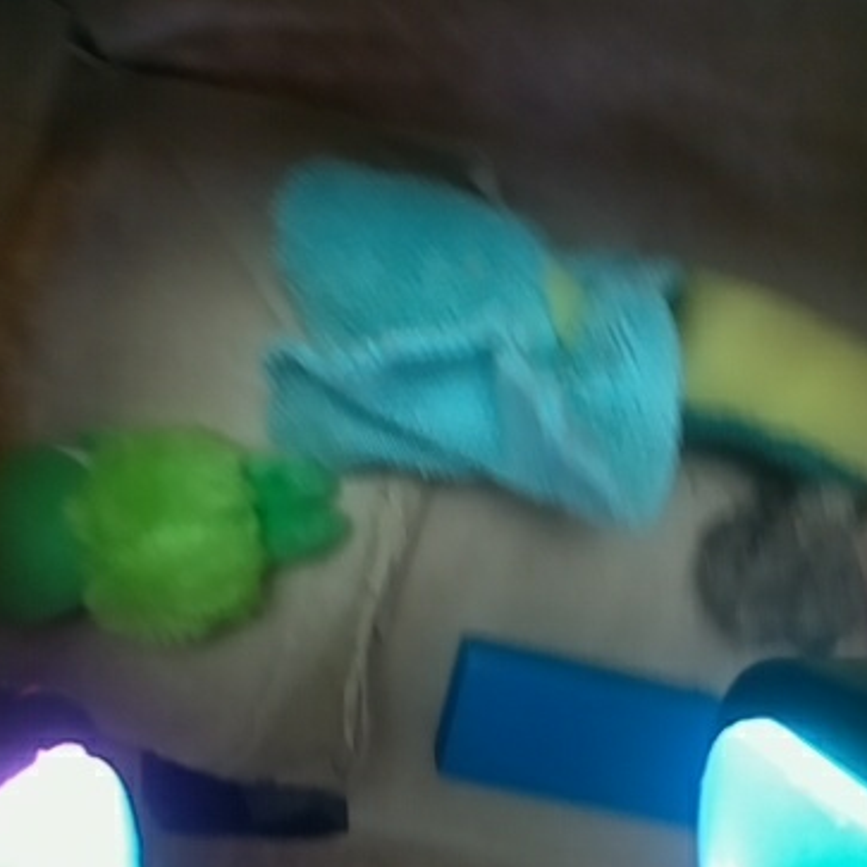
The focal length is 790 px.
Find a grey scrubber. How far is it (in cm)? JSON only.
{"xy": [784, 567], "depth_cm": 16.7}
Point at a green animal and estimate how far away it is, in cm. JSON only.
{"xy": [158, 531], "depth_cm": 15.9}
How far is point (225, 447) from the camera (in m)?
0.17
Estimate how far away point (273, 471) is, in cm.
17.5
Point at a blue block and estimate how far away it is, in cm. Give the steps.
Location: (576, 734)
Edges: (560, 802), (593, 665)
Apparent size = sqrt((593 - 560)^2 + (802 - 665)^2) = 141 px
Actual size: about 3.2 cm
Distance = focal length * actual size / apparent size = 790 * 3.2 / 141 = 17.9 cm
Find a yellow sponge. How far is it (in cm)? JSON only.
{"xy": [798, 385], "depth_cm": 15.3}
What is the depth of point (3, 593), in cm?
17.0
